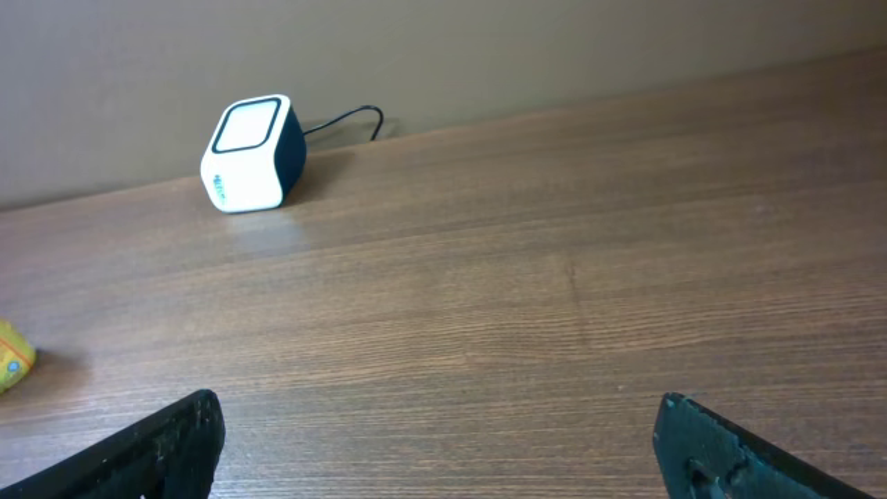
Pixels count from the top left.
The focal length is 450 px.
Query: hmm, the white barcode scanner... left of my hand or right? Tell me briefly.
Result: Left, as far as I can tell.
